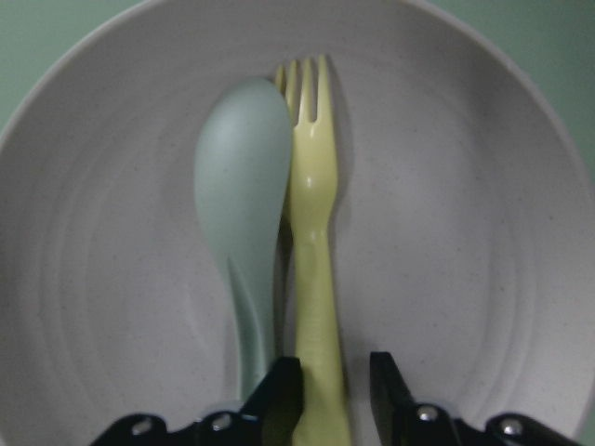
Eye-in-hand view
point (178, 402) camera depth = 16.4 cm.
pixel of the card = No card in view.
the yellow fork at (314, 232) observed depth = 15.2 cm.
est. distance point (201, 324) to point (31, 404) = 6.6 cm.
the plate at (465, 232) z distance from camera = 16.0 cm.
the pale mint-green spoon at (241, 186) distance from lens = 14.7 cm.
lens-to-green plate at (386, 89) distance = Not visible.
